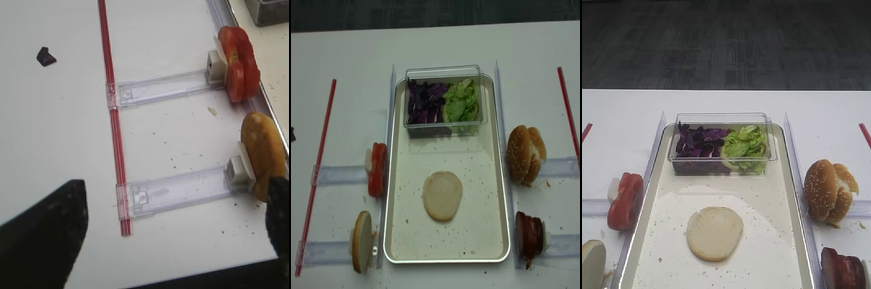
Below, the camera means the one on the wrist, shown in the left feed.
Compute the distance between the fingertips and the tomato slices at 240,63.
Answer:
9.6 inches.
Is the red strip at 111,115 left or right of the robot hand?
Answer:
Left.
